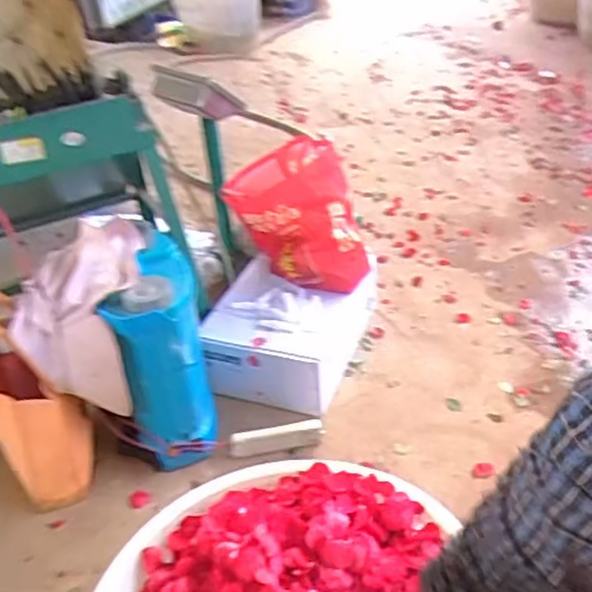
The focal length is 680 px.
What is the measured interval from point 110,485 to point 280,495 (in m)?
0.667

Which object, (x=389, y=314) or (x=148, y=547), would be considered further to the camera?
(x=389, y=314)

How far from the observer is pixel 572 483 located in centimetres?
38.3

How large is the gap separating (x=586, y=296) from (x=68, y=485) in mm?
1604

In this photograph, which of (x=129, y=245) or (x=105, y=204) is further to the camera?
(x=105, y=204)

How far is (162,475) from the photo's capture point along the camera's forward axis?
1.561 meters

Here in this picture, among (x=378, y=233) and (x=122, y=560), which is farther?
(x=378, y=233)

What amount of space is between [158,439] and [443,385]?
0.760m

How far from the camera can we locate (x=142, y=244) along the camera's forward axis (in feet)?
4.792

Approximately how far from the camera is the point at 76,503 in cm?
152.7

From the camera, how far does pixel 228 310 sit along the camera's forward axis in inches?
70.64

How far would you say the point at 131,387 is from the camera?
1.462 metres

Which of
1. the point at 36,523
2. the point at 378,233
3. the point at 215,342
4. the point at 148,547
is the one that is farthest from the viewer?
the point at 378,233

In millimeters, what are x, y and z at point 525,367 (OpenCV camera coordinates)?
(634, 197, 1843)

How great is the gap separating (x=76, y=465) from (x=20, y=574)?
237 mm

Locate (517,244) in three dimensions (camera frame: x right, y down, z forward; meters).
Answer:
(0.792, -0.184, 2.386)

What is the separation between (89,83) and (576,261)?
1.638 metres

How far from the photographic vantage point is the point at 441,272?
2211mm

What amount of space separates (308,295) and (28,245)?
1055 mm

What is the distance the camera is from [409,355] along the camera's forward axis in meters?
1.882

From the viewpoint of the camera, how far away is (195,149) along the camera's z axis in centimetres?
279.7

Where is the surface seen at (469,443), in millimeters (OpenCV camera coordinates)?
(422, 358, 1620)

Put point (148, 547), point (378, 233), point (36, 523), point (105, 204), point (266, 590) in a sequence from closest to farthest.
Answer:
point (266, 590) < point (148, 547) < point (36, 523) < point (105, 204) < point (378, 233)
